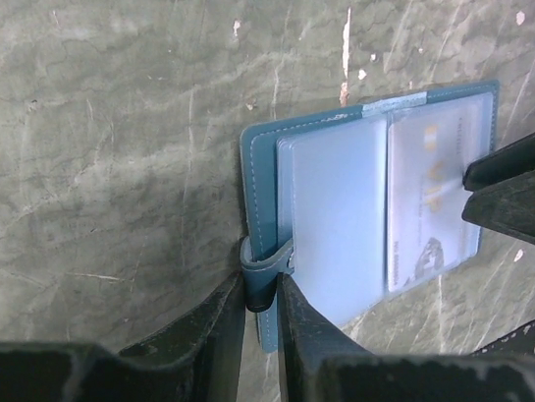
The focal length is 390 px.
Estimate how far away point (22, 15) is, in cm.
10.1
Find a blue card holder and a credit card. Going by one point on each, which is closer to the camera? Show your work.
Blue card holder: pixel (268, 257), depth ≈ 15.1 cm
Credit card: pixel (436, 139), depth ≈ 18.3 cm
Comparison: 15.1 < 18.3
Closer: blue card holder
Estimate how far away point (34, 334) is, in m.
0.128
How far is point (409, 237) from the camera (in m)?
0.193
